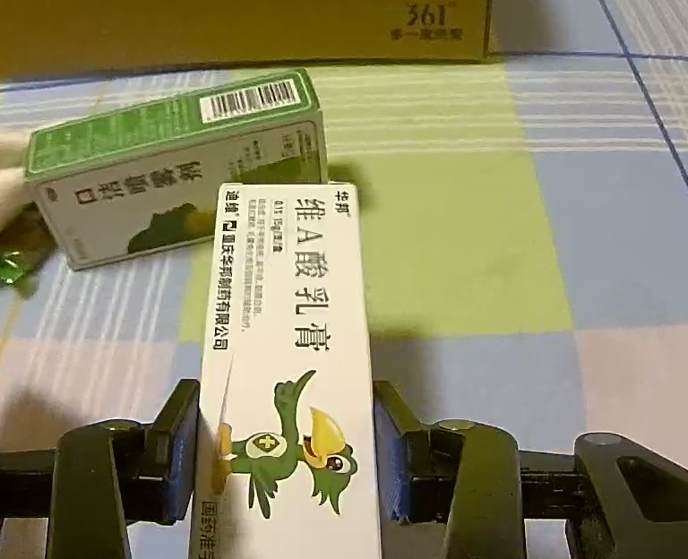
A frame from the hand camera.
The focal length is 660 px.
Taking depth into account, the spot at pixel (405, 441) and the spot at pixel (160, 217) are 7.1 in apart.
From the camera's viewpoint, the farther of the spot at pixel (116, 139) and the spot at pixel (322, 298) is the spot at pixel (116, 139).
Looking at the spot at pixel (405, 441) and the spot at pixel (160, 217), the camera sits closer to the spot at pixel (405, 441).
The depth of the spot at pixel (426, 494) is 3.9 in.
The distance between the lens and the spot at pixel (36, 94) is 13.8 in.
